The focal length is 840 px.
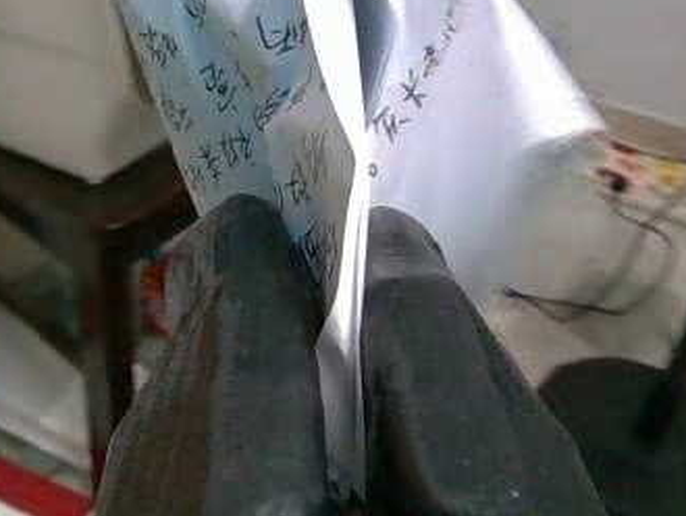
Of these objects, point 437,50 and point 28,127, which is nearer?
point 437,50

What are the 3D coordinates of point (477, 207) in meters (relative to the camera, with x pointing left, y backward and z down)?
(-0.015, -0.099, -0.006)

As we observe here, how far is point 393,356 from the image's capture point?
66mm

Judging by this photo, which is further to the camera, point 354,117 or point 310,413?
point 354,117

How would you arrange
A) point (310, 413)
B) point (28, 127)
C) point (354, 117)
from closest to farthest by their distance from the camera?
point (310, 413) < point (354, 117) < point (28, 127)

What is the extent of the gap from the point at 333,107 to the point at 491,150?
2.1 centimetres

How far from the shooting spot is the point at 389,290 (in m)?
0.07

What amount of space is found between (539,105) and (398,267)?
0.03m

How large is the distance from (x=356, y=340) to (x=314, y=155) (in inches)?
1.04

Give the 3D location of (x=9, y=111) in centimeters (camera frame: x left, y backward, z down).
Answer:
(31.2, -74.7, -13.6)

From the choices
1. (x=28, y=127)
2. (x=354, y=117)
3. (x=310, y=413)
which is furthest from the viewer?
(x=28, y=127)

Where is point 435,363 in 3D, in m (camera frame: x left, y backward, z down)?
(-0.007, -0.066, 0.008)

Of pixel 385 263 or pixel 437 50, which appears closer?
pixel 385 263

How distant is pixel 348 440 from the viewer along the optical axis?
0.07 meters

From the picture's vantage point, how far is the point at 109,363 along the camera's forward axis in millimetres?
805

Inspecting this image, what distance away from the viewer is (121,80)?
65.0cm

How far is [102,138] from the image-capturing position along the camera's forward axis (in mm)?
726

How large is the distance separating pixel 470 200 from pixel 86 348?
2.494 feet

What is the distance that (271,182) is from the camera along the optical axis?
10.0 centimetres

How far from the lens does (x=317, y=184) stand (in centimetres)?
8.8

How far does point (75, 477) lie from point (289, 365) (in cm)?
98.6

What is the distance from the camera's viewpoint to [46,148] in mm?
756
